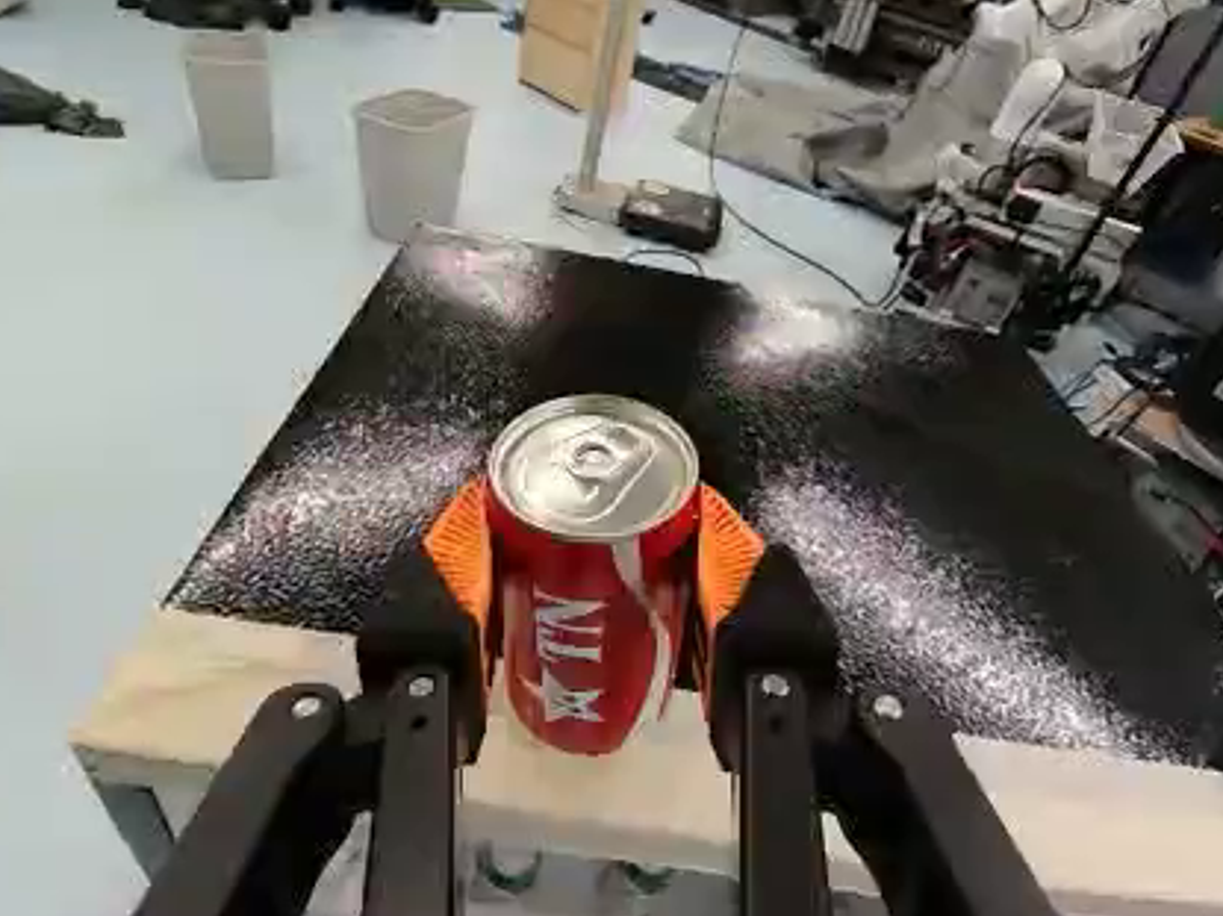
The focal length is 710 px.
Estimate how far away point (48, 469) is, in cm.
125.1
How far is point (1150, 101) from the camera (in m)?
2.503
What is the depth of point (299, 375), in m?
1.586
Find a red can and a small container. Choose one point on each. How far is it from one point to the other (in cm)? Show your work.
Red can: at (590, 472), depth ≈ 19.5 cm
Small container: at (231, 89), depth ≈ 209.6 cm
Difference in the image plane ≈ 144.9 cm
Depth difference = 209.6 − 19.5 = 190.1 cm
Total distance = √(difference in the image plane² + depth difference²) = √(144.9² + 190.1²) = 239.0 cm
